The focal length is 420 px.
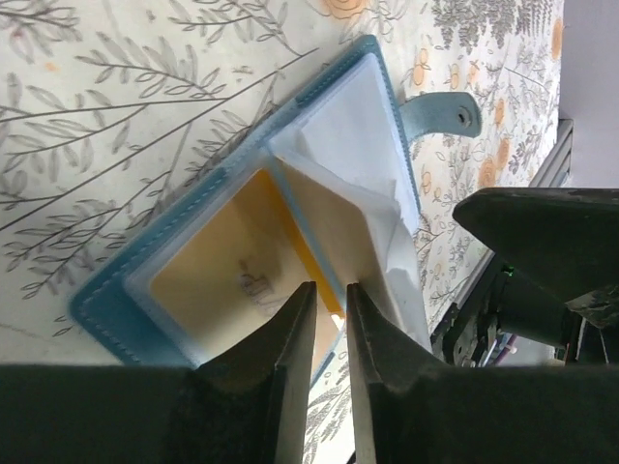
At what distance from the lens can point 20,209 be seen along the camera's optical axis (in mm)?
99

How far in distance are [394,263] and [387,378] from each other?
0.184 feet

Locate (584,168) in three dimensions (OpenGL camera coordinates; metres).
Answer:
(0.379, 0.087, -0.544)

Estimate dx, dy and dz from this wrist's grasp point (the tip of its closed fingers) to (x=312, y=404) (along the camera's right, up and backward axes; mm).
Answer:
(-6, -62, -49)

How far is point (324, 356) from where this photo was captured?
19.5 centimetres

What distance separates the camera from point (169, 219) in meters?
0.13

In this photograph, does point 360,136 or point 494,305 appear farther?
point 494,305

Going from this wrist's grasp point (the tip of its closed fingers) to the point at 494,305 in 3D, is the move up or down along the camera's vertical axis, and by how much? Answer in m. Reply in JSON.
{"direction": "down", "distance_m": 0.044}

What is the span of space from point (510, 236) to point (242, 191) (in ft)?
0.28

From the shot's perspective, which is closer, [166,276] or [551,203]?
[551,203]

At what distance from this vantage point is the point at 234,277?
146 mm

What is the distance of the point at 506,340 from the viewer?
398 millimetres

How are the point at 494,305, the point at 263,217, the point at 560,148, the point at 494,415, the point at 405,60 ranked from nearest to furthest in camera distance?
the point at 494,415, the point at 263,217, the point at 405,60, the point at 494,305, the point at 560,148

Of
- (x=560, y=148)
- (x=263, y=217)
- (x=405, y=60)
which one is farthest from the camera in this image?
(x=560, y=148)

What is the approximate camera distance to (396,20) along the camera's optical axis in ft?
0.65

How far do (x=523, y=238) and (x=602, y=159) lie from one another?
0.53 metres

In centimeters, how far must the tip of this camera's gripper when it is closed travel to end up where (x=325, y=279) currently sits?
2.6

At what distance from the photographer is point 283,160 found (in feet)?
0.47

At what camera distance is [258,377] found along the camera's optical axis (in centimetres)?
6.8

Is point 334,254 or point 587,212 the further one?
point 334,254

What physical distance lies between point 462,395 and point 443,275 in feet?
0.90

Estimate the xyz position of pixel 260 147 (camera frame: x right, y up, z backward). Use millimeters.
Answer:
(-17, 29, -145)

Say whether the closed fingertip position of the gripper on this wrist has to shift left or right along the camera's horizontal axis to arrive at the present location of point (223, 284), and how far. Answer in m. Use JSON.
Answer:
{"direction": "left", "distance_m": 0.037}

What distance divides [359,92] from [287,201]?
0.06 metres

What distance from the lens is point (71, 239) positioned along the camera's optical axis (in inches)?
4.27

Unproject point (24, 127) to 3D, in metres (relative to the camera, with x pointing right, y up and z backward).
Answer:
(-0.064, 0.024, -0.097)

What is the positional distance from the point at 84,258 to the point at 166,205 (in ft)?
0.09
